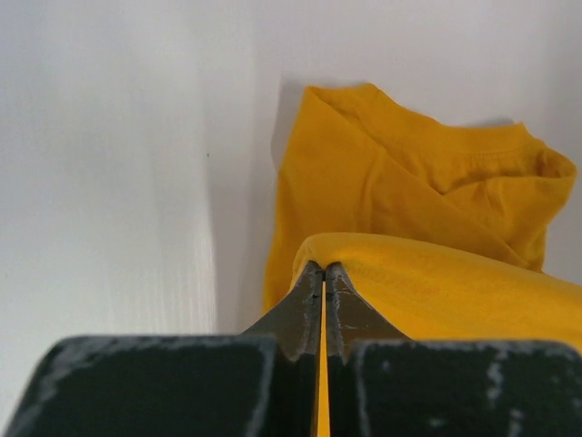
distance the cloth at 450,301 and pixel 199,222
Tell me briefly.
That's roughly 0.161m.
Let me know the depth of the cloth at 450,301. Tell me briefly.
The depth is 0.171m.
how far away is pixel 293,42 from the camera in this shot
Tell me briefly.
Pixel 293,42 sits about 0.259m away.
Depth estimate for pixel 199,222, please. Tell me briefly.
Maybe 0.258m.
